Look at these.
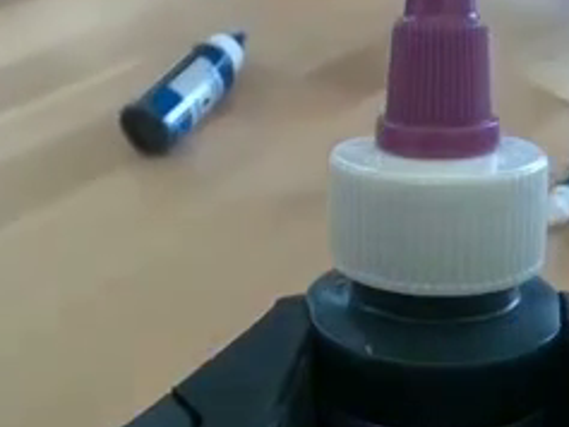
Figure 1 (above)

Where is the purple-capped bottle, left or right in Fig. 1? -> right
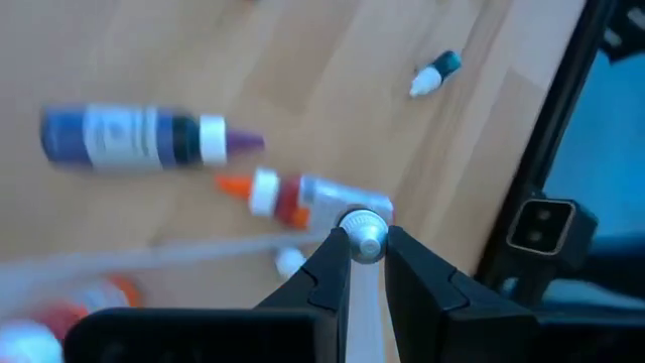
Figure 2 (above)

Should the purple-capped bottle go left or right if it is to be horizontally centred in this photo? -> right
